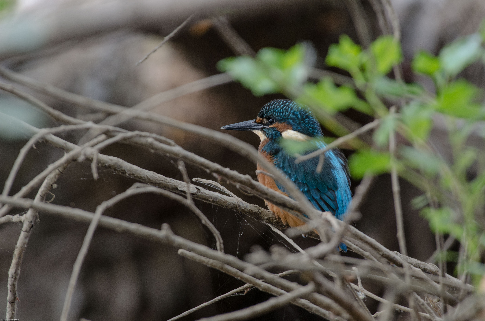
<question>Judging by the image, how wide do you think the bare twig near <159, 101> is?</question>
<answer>Just about 0.8 cm.</answer>
